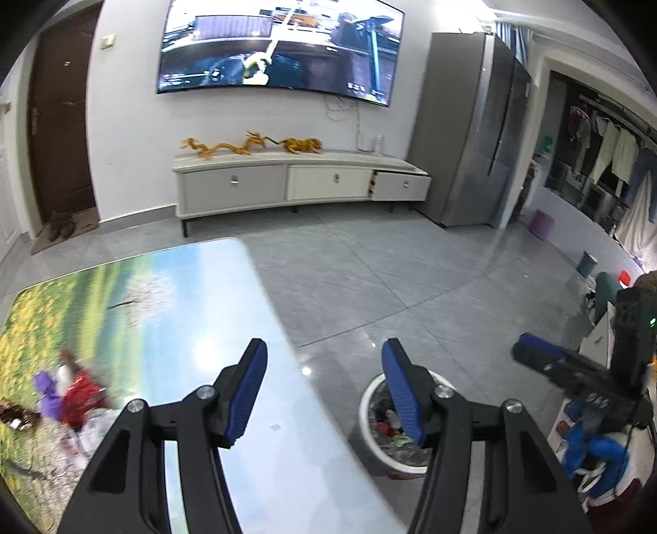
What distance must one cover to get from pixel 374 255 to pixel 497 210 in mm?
1854

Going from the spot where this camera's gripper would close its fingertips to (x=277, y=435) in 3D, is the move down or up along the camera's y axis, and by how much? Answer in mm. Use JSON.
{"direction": "down", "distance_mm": 121}

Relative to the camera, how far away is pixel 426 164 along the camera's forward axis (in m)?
1.837

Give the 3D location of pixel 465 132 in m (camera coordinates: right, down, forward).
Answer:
(1.037, -1.064, 1.423)

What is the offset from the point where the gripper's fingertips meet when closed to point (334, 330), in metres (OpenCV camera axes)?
(0.036, 0.161, 0.788)

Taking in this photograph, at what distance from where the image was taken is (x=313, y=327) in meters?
0.916

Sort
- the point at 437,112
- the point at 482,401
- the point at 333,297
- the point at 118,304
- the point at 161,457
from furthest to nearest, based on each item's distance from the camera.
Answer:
the point at 437,112, the point at 333,297, the point at 482,401, the point at 118,304, the point at 161,457

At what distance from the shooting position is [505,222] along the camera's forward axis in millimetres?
2263

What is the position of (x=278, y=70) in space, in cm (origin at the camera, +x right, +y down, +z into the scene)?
(-26.7, -118.4, 107.0)

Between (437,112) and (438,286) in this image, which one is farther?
(437,112)

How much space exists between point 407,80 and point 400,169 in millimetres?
817

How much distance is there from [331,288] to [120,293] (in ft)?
2.874

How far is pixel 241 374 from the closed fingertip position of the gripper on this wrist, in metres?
0.054

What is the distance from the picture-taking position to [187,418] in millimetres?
60

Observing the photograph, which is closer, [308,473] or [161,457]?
[161,457]

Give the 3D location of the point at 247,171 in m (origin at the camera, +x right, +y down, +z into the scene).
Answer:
(-0.412, -0.556, 1.212)

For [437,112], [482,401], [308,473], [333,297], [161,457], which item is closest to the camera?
[161,457]

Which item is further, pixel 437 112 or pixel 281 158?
pixel 437 112

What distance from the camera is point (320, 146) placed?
1452 millimetres

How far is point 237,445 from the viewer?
0.193 meters

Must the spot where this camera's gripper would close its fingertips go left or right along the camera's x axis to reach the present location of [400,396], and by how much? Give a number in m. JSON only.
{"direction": "right", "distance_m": 0.029}

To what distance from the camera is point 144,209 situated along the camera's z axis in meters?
1.261

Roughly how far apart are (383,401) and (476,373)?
0.601 meters

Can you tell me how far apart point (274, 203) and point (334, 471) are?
55.38 inches

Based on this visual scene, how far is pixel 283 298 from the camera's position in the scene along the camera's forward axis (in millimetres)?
1015

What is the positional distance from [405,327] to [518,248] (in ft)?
6.462

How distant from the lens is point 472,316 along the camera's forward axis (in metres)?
1.087
